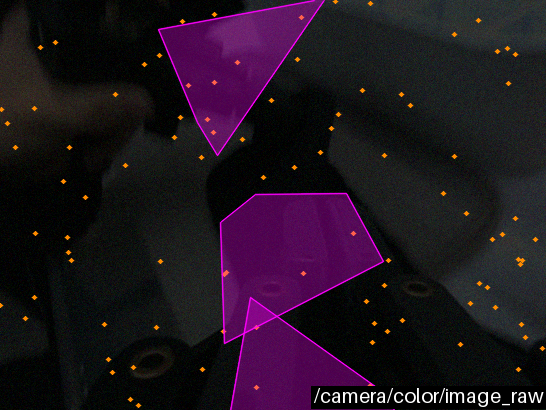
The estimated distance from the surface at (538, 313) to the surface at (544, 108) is 89 mm.
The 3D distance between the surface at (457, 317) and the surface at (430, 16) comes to 256 mm.
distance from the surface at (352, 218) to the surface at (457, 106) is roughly 127 mm
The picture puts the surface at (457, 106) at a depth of 184 mm.
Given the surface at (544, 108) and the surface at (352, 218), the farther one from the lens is the surface at (544, 108).
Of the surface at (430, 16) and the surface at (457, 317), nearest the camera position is the surface at (457, 317).
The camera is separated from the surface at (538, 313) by 148 mm.
